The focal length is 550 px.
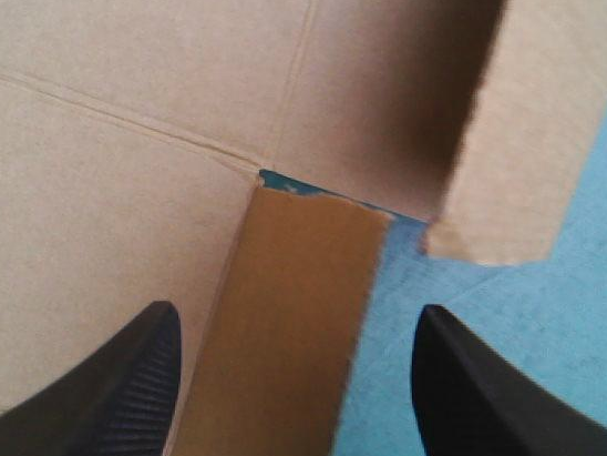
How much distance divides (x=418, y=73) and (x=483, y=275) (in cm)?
7.3

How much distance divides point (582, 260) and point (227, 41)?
14.2cm

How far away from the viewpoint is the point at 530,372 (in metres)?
0.201

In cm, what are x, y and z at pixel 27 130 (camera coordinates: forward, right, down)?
(17.5, -8.9, -3.2)

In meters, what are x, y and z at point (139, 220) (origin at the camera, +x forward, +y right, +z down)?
(0.183, -0.055, -0.003)

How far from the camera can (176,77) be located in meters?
0.175

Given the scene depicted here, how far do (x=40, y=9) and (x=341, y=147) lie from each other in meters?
0.105

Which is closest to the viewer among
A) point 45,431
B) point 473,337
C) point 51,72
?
point 45,431

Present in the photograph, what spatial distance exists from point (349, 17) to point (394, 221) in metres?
0.069

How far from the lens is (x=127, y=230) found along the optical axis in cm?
18.3

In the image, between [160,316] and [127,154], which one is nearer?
[160,316]

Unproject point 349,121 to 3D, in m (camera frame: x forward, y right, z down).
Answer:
(0.182, 0.015, -0.036)

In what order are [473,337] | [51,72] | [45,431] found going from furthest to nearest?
[51,72] > [473,337] > [45,431]

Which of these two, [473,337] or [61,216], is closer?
[473,337]

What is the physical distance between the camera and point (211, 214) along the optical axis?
0.184 m

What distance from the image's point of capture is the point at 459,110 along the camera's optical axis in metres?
0.183

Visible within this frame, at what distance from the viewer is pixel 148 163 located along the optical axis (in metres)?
0.180

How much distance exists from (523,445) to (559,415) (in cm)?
1.1

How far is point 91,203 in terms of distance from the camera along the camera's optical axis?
181 mm

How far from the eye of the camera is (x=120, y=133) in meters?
0.177

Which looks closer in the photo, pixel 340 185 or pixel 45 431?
pixel 45 431

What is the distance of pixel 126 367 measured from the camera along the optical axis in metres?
0.090

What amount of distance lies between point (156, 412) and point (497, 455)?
6.0 cm
